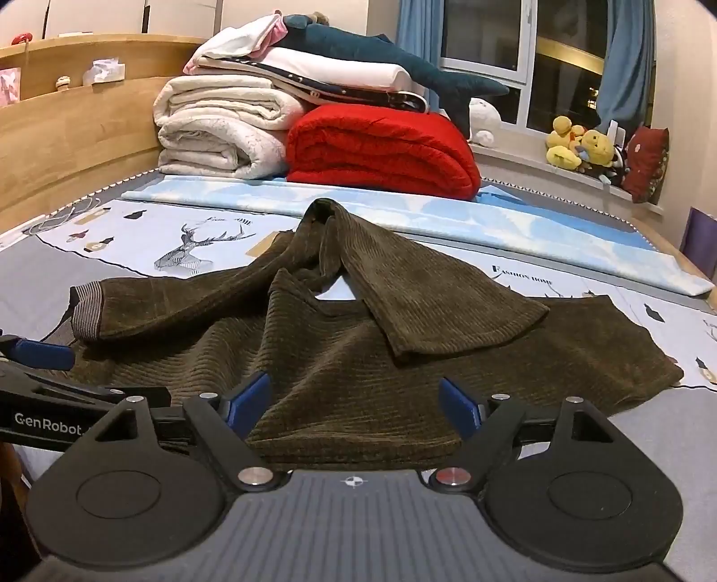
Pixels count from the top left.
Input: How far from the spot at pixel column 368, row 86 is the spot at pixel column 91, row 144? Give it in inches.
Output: 40.2 in
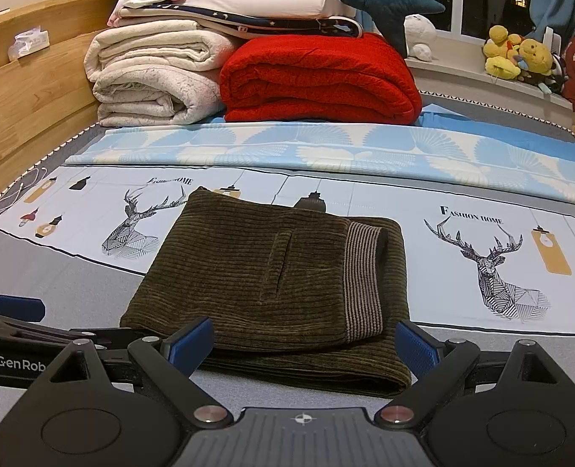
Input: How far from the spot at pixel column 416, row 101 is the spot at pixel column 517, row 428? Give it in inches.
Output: 37.9 in
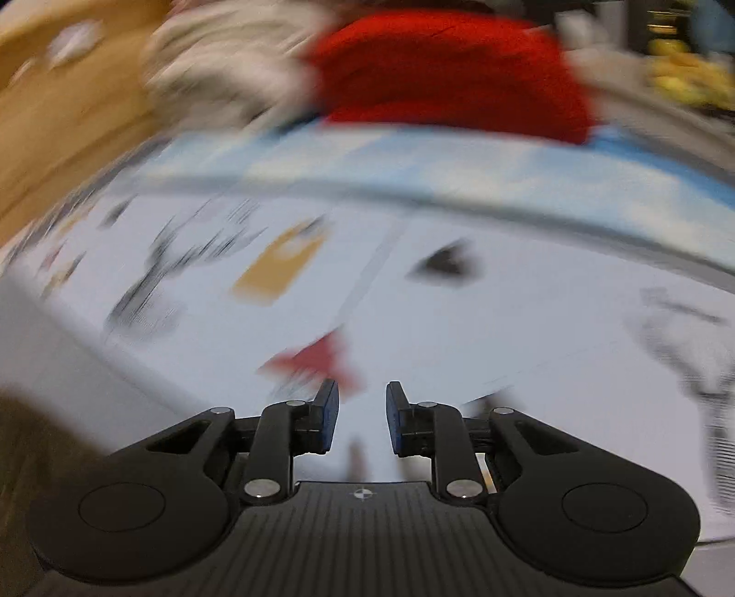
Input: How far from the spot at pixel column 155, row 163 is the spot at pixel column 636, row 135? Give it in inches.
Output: 54.5 in
